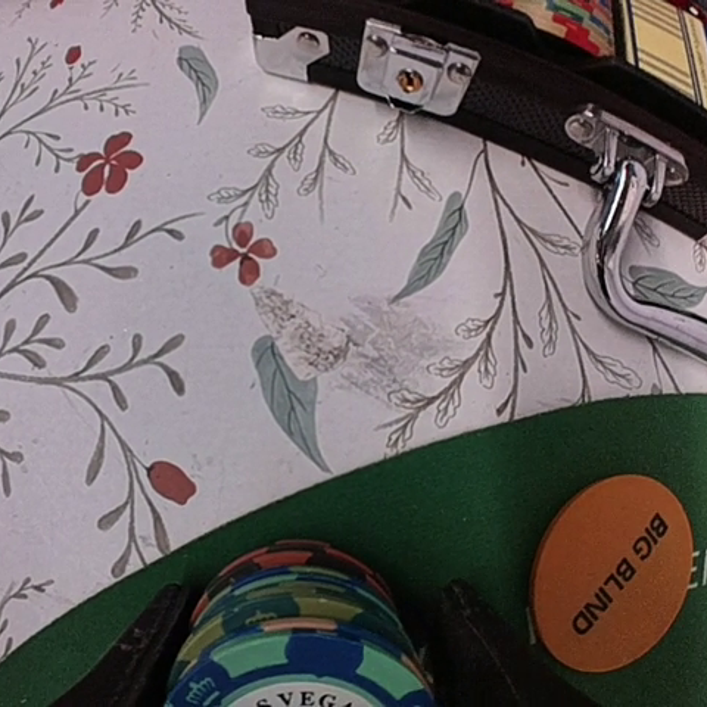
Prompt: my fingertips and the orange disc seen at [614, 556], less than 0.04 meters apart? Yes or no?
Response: no

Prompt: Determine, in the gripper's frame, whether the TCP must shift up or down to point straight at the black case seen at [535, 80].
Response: up

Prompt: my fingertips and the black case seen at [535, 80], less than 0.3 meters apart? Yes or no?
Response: yes

